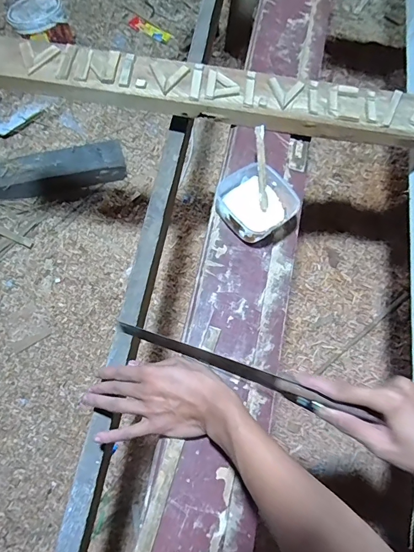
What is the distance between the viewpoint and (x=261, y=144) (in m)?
0.545

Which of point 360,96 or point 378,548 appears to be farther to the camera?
point 360,96

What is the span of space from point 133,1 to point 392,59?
3.278 ft

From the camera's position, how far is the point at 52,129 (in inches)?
50.96

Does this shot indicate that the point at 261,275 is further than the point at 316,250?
No

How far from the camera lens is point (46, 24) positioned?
1.220 m

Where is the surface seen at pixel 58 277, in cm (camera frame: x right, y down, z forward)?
(-43.4, 0.5, 108.7)

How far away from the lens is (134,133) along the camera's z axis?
135.5 centimetres

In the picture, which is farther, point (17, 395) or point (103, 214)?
point (103, 214)

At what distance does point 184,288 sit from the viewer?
1.043 metres

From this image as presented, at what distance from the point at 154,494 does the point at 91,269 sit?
79.8cm

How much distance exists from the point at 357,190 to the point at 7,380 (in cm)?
108.1

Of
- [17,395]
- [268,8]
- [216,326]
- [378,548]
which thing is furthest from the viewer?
[17,395]

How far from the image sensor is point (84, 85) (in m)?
0.586

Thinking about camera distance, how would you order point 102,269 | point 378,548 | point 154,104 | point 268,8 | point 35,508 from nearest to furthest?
point 378,548, point 154,104, point 268,8, point 35,508, point 102,269

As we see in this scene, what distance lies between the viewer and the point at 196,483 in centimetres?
42.0

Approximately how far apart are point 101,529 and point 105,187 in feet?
3.083

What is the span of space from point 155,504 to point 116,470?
1.883ft

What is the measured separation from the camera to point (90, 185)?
3.956 feet

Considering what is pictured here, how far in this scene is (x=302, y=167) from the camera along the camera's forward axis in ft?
2.028

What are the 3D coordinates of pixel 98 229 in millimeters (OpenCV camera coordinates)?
(-332, -140, 1155)

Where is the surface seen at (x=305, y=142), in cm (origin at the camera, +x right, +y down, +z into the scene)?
(15.2, -20.8, 63.8)

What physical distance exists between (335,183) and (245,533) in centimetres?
92.3
